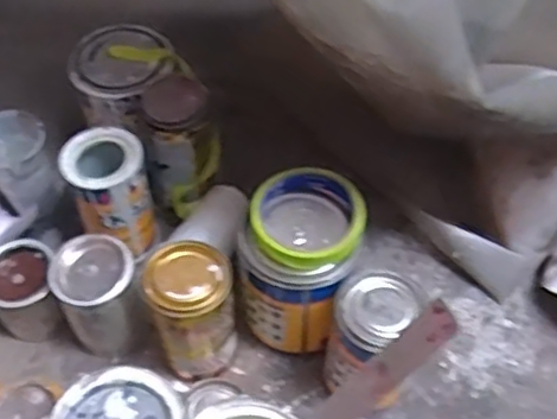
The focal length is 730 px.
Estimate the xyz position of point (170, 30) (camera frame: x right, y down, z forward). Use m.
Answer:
(-0.156, -0.257, 1.044)

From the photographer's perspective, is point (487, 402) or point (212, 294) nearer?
point (212, 294)

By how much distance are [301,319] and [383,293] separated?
113mm

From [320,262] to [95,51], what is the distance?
354 millimetres

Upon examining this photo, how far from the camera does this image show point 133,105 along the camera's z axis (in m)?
0.739

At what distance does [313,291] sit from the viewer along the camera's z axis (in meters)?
0.595

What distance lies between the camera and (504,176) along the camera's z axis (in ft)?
2.412

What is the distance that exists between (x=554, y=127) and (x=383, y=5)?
194 millimetres

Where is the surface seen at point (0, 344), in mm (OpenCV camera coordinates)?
(-272, 132, 698)

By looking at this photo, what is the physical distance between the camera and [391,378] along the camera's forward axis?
464mm

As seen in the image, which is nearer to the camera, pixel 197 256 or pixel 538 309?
pixel 197 256

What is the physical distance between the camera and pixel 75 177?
0.674 m

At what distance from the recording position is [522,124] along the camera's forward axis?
1.751ft

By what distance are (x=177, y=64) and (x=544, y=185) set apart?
0.381 meters

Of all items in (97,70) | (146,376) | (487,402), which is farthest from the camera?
(97,70)

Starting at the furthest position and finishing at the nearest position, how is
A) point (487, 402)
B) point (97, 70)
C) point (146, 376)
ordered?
point (97, 70) → point (487, 402) → point (146, 376)

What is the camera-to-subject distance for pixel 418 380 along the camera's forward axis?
2.254ft

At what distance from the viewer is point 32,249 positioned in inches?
27.81

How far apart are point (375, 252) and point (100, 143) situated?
30.6 cm

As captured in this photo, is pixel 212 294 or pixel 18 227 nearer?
pixel 212 294

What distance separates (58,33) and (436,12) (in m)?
0.710

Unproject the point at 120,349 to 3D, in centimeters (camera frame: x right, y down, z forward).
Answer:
(-15.6, 13.8, 70.7)

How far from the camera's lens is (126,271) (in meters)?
0.637
